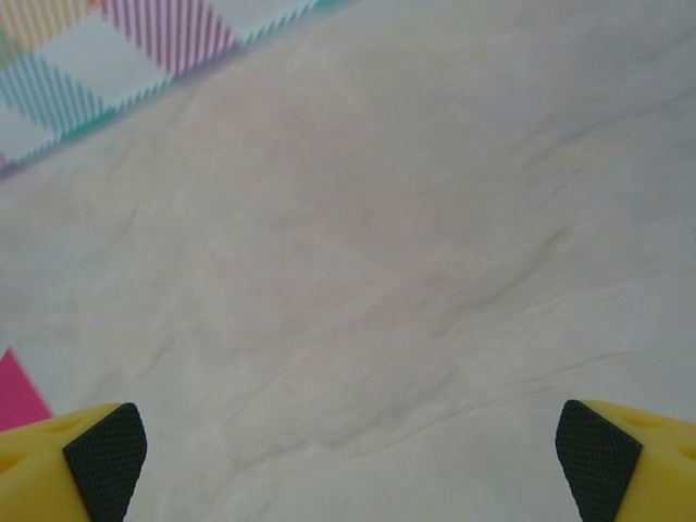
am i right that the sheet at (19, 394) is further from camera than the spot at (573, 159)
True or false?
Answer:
True
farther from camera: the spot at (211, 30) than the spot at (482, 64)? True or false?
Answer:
True
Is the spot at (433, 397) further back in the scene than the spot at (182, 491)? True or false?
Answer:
False
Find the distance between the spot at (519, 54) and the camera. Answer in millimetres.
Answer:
Approx. 277 millimeters
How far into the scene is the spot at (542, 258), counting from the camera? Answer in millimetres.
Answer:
Approx. 236 millimeters
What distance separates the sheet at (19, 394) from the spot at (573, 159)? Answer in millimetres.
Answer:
Approx. 486 millimeters
